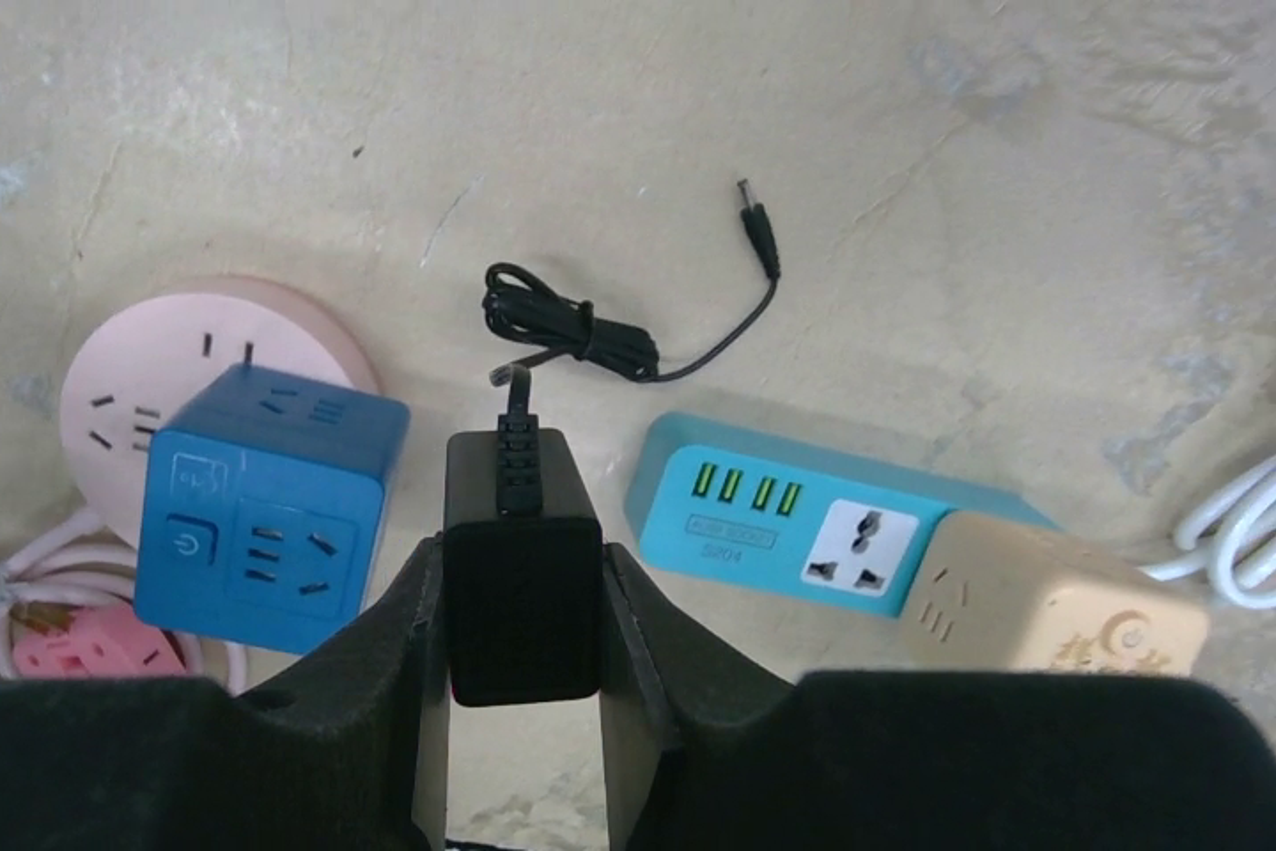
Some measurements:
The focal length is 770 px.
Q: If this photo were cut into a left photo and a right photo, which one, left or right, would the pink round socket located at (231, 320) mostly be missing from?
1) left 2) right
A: 2) right
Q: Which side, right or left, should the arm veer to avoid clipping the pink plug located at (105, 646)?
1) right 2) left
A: 1) right
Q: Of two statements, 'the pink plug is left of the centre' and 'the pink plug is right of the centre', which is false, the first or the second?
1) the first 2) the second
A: 2) the second
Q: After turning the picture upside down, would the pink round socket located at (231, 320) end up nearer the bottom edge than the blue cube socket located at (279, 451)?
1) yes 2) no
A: 1) yes
